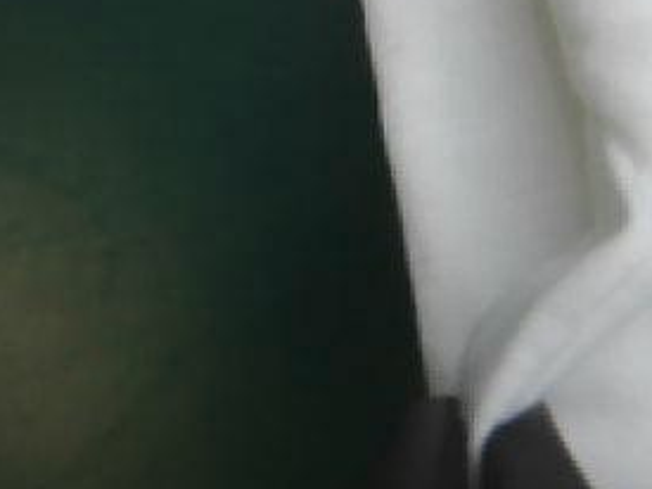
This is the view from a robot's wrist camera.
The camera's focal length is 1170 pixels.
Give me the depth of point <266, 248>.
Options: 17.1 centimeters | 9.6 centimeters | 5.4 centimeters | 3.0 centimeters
17.1 centimeters

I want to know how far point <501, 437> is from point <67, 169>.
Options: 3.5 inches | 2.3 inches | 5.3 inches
3.5 inches

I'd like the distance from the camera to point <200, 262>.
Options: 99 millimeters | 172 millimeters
172 millimeters

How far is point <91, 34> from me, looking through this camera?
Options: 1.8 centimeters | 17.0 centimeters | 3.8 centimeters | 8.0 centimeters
17.0 centimeters

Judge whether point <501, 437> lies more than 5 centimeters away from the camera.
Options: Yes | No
Yes

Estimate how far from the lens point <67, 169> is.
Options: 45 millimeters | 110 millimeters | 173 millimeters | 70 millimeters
173 millimeters

